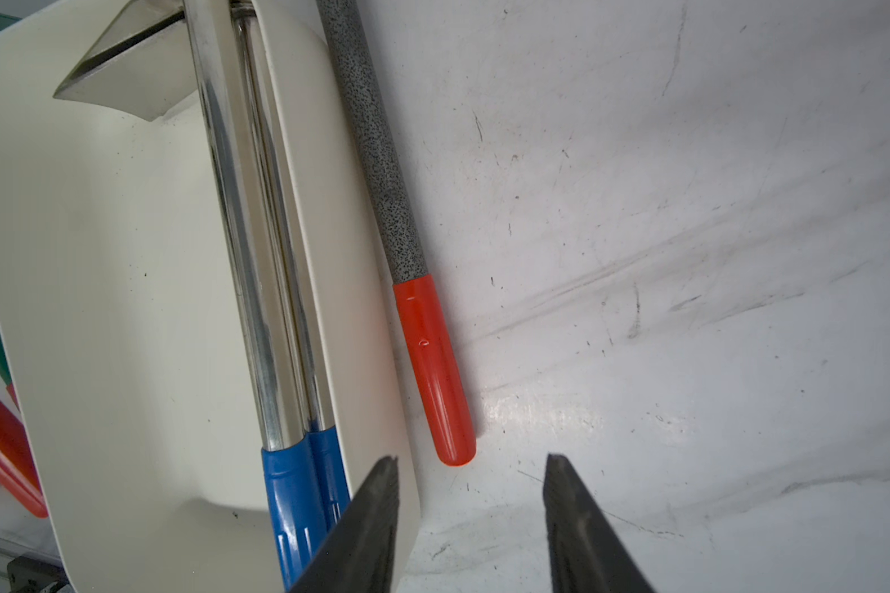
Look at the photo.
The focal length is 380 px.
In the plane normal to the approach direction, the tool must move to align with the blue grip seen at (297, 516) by 98mm to the left and 123mm down.
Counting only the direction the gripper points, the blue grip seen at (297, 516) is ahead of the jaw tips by 65mm.
